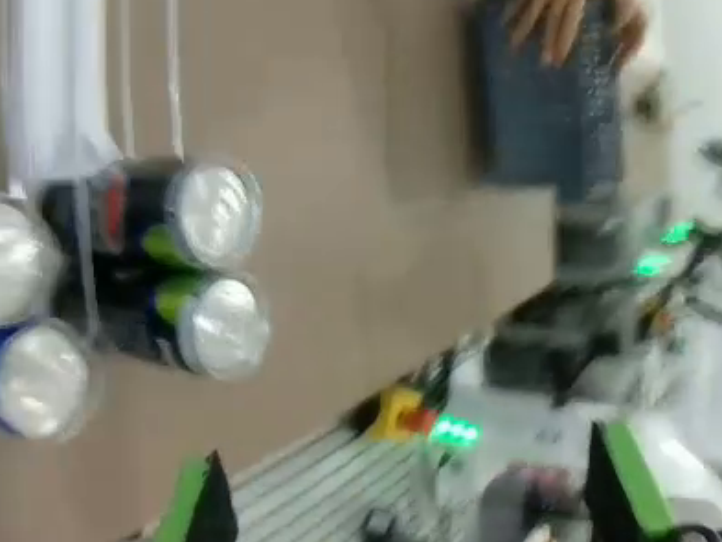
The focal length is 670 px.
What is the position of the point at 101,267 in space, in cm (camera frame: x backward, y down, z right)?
(-34.8, -0.1, -14.2)

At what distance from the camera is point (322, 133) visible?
2.001ft

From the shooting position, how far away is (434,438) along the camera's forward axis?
1048 millimetres

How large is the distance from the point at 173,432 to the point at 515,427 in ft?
2.174

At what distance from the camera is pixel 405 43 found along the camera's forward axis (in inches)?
28.37

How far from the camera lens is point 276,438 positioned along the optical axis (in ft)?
1.921

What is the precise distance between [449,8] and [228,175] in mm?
588

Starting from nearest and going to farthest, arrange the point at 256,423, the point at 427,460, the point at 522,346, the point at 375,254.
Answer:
the point at 256,423
the point at 375,254
the point at 427,460
the point at 522,346

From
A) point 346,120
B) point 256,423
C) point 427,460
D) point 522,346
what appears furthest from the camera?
point 522,346

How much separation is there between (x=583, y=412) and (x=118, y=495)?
2.480 feet

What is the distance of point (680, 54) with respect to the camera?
3.607 meters

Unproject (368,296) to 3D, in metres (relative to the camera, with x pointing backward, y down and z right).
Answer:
(-0.692, 0.027, 0.008)

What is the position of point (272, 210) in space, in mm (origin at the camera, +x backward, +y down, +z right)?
(-564, -51, -75)

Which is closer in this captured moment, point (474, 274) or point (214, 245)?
point (214, 245)

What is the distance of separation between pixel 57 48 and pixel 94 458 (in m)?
0.274

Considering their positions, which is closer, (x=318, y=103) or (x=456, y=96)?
(x=318, y=103)

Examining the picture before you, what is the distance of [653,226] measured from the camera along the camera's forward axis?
2621mm

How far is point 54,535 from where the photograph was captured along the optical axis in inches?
15.79

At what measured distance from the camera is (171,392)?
485 millimetres

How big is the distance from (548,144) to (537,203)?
0.268 meters

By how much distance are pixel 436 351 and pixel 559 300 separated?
2197mm

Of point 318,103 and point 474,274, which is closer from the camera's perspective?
point 318,103

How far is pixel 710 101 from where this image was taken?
141.31 inches
